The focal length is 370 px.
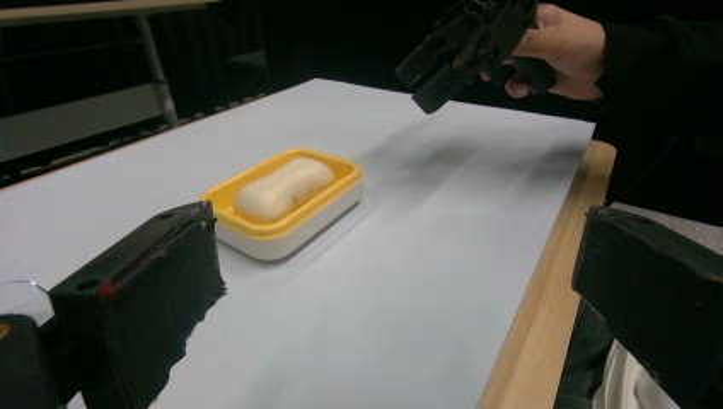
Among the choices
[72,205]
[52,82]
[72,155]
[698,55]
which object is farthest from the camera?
[72,155]

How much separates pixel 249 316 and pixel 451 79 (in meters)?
0.243

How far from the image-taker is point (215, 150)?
0.470 meters

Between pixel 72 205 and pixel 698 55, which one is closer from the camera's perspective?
pixel 698 55

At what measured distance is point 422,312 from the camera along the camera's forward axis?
9.60 inches

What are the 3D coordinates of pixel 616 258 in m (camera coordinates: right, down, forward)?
(0.055, 0.011, 0.079)

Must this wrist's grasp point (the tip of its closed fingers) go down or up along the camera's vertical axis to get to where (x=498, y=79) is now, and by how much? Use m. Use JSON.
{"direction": "up", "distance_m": 0.129}

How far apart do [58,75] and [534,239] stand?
2147 mm

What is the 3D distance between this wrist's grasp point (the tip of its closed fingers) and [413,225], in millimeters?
215

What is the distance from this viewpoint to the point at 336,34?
95.7 cm

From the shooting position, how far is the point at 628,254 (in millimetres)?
76

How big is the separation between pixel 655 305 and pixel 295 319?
20.6 centimetres

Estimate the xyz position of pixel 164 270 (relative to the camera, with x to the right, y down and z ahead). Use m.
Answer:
(-0.037, 0.012, 0.068)

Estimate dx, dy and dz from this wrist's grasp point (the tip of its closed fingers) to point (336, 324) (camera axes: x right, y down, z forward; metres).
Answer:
(-0.026, 0.070, 0.124)

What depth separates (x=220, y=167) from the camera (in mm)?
430

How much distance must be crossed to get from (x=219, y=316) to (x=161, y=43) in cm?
215.4

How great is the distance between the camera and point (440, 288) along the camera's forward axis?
10.31 inches

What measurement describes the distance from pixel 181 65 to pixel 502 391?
2309mm

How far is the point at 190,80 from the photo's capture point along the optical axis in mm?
2108

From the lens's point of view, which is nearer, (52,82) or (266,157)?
(266,157)

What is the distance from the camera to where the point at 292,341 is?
0.228 m

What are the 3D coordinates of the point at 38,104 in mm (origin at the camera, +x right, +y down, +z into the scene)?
(-1474, -457, 1674)

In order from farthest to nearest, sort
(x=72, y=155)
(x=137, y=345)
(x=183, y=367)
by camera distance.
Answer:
(x=72, y=155)
(x=183, y=367)
(x=137, y=345)

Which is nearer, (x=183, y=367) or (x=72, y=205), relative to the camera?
(x=183, y=367)

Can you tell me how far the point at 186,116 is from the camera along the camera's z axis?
217.4 cm

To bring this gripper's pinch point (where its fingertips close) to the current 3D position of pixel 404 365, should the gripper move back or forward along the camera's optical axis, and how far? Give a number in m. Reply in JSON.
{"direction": "forward", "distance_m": 0.098}
